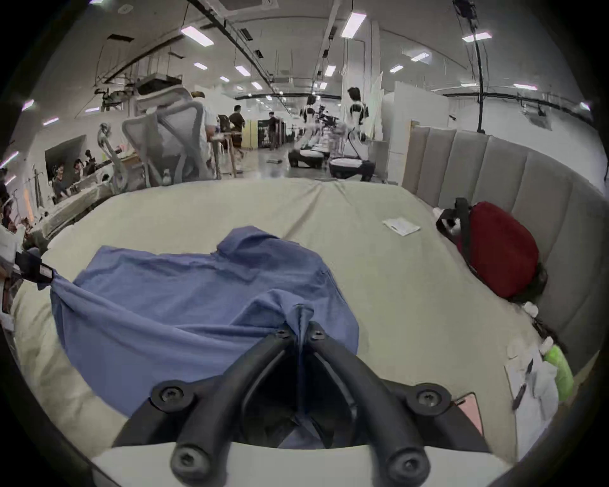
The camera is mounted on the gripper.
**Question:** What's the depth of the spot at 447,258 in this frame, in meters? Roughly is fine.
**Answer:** The camera is 0.35 meters from the spot at 447,258.

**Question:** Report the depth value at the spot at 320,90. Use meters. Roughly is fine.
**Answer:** 5.07 meters.

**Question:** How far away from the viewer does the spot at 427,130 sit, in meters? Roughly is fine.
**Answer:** 0.57 meters from the camera.

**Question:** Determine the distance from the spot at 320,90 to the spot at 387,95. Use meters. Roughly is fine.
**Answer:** Just about 4.23 meters.

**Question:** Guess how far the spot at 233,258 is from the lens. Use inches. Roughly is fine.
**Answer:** 11 inches.

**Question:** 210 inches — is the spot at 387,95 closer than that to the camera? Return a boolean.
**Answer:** True

